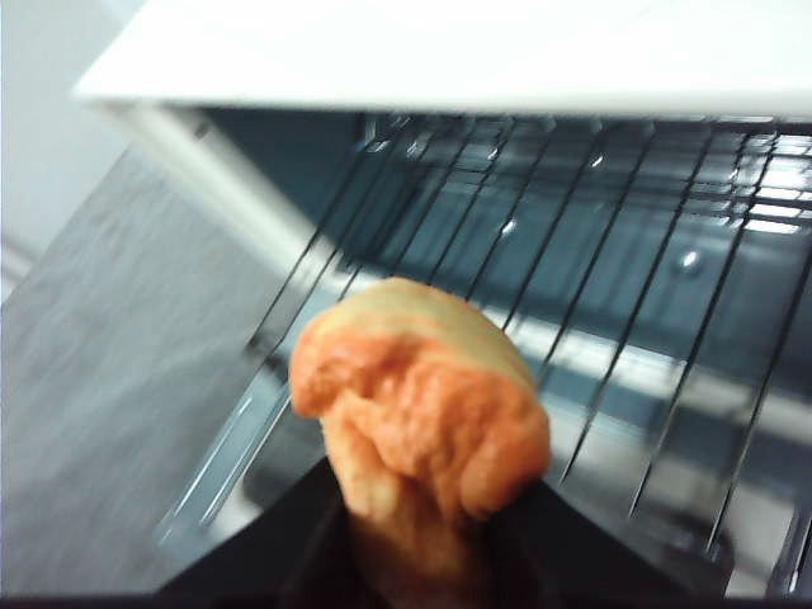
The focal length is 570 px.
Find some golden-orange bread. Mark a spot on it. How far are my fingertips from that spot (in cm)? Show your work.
Where the fingertips would meet: at (420, 440), depth ≈ 12.3 cm
Golden-orange bread: at (419, 387), depth ≈ 8.1 cm
Forward = object depth - fingertip depth = 8.1 - 12.3 = -4.2 cm
Right of the fingertips ≈ -0.1 cm
Down from the fingertips ≈ -1.8 cm
Total distance = sqrt(forward^2 + right^2 + down^2) = sqrt((-4.2)^2 + (-0.1)^2 + (-1.8)^2) = 4.6 cm
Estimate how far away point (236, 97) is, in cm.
16.9
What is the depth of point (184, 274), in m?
0.505
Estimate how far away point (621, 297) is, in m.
0.279
